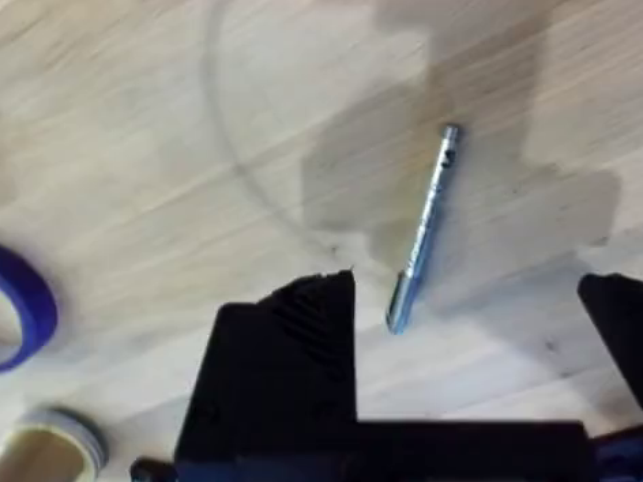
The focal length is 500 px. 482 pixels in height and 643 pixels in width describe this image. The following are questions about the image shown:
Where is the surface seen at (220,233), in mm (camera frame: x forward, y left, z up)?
(337, 67, 5)

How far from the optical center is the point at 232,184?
322 millimetres

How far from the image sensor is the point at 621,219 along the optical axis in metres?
0.286

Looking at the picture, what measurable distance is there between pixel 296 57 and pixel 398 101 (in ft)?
0.207

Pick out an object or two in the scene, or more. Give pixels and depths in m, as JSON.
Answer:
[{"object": "pen", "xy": [422, 226], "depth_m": 0.302}]

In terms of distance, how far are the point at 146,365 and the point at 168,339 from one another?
3.3 cm

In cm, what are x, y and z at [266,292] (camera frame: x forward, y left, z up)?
(34.8, 3.8, -3.6)

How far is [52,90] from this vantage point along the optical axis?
0.319 m

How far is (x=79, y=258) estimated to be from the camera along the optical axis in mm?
363

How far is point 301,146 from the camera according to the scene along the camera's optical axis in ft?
0.998

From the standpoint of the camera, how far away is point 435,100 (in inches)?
11.02

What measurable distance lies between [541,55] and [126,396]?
0.383 metres

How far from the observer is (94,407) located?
1.368 feet

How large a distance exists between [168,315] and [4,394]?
176 mm

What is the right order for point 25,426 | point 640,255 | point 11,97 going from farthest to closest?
point 25,426, point 11,97, point 640,255

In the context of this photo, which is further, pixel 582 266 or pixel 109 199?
pixel 109 199

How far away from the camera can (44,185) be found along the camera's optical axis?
346 mm

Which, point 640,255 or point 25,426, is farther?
point 25,426
